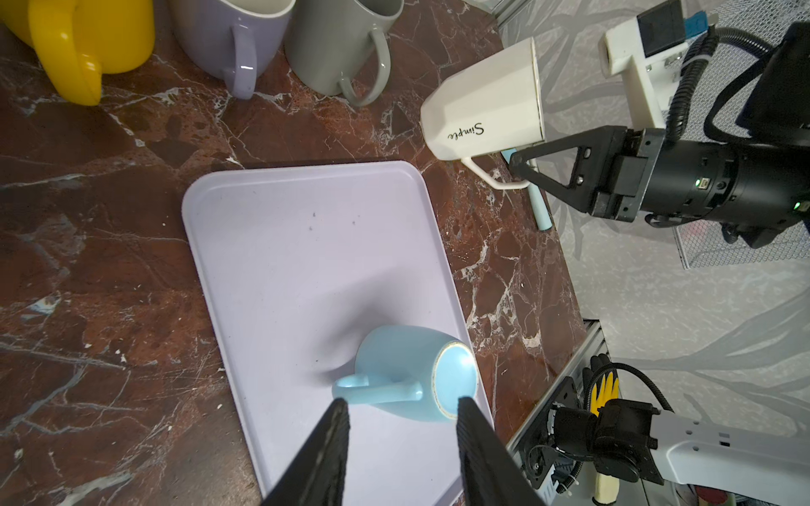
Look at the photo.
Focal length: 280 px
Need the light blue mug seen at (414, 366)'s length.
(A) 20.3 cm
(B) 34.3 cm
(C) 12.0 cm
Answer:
(C)
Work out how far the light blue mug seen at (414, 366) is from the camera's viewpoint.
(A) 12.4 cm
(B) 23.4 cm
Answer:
(B)
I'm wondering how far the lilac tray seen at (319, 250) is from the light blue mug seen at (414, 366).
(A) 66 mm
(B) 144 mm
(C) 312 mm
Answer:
(B)
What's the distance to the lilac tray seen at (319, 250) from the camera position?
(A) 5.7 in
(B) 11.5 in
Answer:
(B)
